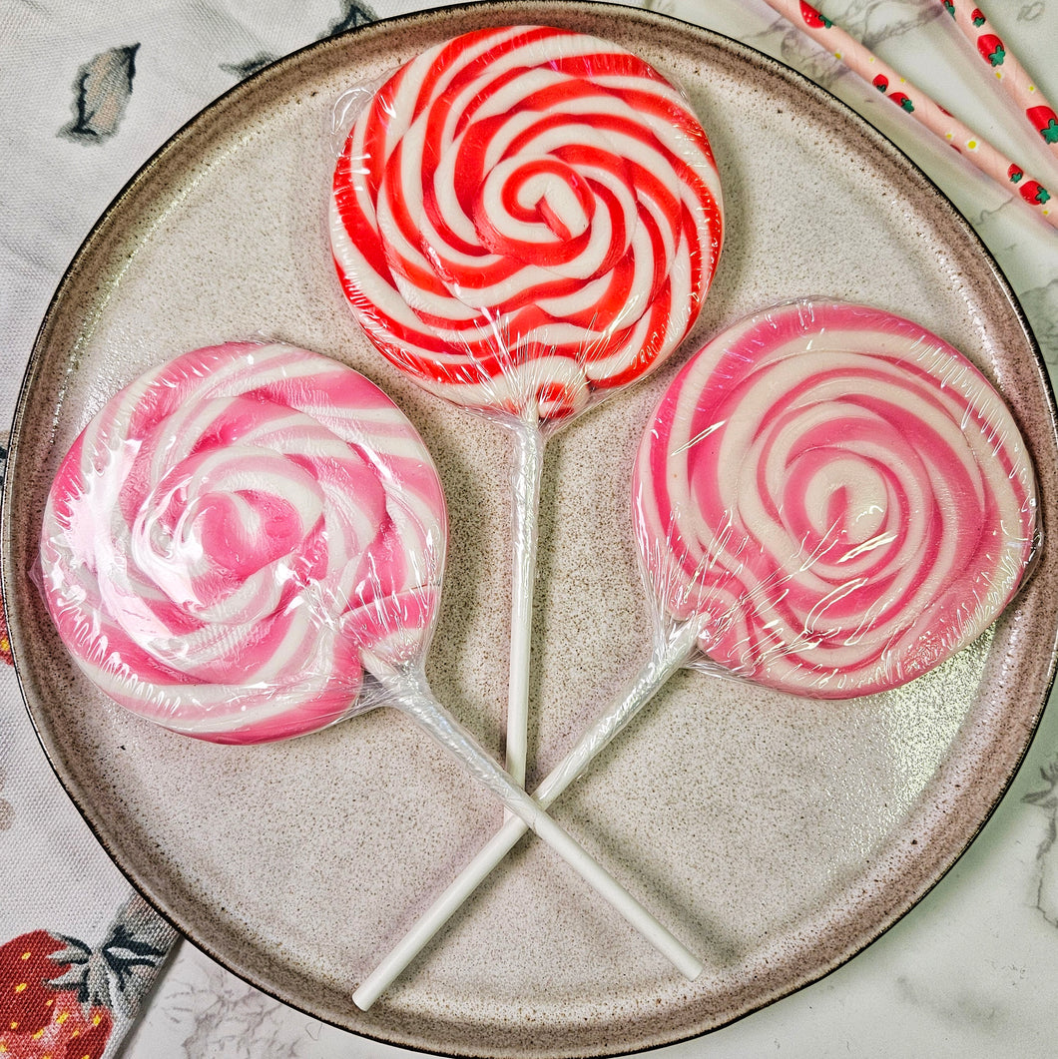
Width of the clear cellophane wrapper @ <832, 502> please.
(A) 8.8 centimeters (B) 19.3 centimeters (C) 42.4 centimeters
A
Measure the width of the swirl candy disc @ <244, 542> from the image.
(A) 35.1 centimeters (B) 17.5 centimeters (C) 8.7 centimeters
C
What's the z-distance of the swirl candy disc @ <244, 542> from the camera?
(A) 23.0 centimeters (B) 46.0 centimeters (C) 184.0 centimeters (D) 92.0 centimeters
A
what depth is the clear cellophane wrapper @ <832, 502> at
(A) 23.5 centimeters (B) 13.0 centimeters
A
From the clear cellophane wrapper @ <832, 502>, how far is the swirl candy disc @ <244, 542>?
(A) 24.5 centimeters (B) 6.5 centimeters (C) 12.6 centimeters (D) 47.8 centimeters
C
